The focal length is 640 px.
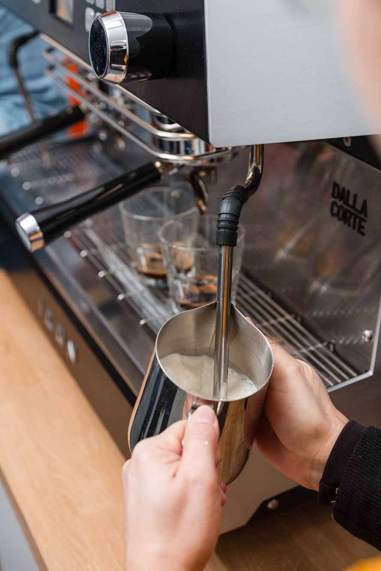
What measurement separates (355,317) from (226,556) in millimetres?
268

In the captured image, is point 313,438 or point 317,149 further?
point 317,149

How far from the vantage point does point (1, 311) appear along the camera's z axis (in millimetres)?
1008

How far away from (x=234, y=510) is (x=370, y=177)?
33 cm

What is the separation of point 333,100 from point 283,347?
0.31 metres

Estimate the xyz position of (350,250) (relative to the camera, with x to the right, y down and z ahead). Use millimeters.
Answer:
(156, -34, 618)

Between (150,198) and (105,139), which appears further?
(105,139)

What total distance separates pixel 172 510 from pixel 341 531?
0.37 meters

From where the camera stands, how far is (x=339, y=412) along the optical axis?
545 mm

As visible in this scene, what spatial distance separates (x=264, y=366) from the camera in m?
0.43

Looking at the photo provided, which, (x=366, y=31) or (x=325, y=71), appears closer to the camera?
(x=366, y=31)

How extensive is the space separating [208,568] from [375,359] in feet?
0.85

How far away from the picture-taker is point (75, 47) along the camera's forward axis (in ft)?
2.03

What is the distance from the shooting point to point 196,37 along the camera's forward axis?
398 millimetres

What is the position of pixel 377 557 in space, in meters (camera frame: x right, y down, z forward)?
(0.19, 0.28, 0.66)

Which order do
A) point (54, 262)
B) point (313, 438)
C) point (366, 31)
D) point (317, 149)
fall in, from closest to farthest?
point (366, 31)
point (313, 438)
point (317, 149)
point (54, 262)

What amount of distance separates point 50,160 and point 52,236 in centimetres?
48

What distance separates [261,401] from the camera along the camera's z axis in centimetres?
43

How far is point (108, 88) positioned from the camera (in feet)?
2.43

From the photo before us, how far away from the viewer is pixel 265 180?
2.36 feet

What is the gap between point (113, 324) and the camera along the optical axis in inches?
28.5

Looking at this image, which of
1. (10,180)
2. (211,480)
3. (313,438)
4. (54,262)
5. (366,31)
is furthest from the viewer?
(10,180)

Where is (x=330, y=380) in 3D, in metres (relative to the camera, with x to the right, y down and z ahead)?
(0.13, 0.09, 0.60)
